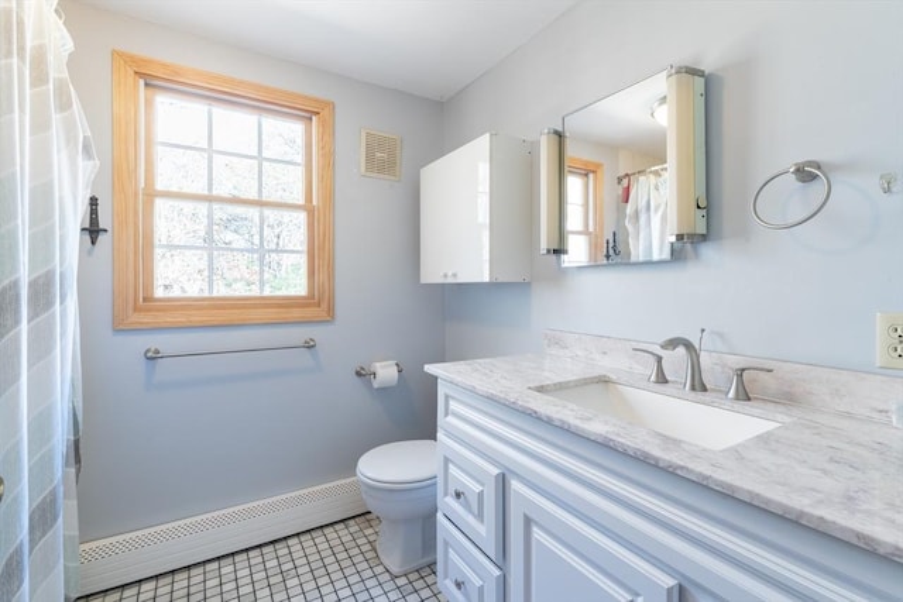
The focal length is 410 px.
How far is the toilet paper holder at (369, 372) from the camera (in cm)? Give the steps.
Edge pixels: (354, 373), (403, 368)
Actual size: about 26.8 cm
Apparent size = sqrt((403 - 354)^2 + (373 - 368)^2) = 49 px
Depth = focal length * actual size / apparent size = 410 * 26.8 / 49 = 224.2 cm
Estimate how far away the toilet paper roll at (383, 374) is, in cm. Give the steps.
Edge pixels: (370, 370), (399, 370)
Actual size: about 15.6 cm
Apparent size = 399 - 370 = 29 px
Depth = focal length * actual size / apparent size = 410 * 15.6 / 29 = 220.6 cm
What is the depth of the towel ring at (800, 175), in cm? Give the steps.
Edge pixels: (752, 196), (830, 196)
Actual size: about 18.6 cm
Apparent size = 830 - 752 = 78 px
Depth = focal length * actual size / apparent size = 410 * 18.6 / 78 = 97.8 cm
